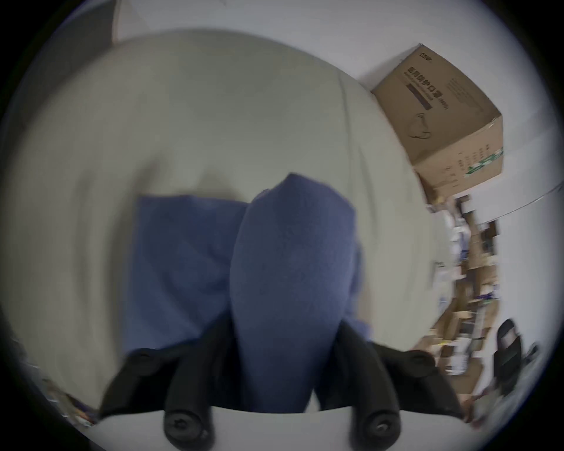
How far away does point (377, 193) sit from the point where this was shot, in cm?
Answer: 28.9 centimetres
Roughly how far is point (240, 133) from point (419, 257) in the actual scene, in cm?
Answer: 48.9 centimetres
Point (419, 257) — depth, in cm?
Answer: 34.1 centimetres
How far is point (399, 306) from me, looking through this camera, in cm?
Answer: 25.6 centimetres
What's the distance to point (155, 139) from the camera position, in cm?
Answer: 13.9 centimetres
